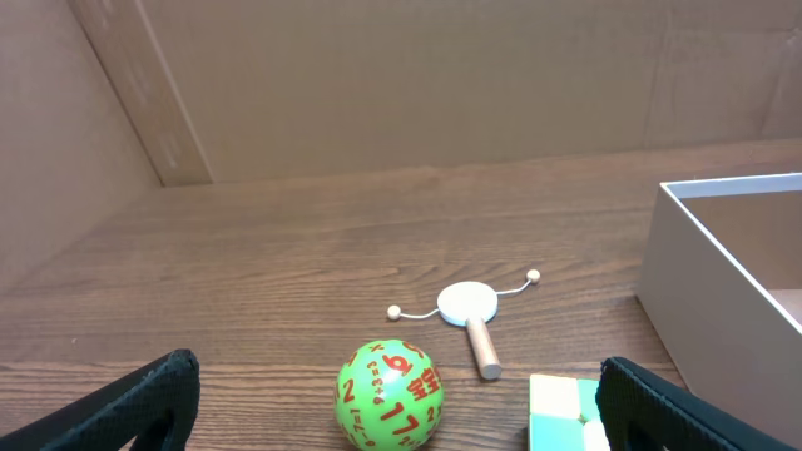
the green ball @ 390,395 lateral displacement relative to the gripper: 0.006 metres left
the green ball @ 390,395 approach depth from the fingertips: 0.084 metres
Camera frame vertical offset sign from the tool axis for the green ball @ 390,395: down
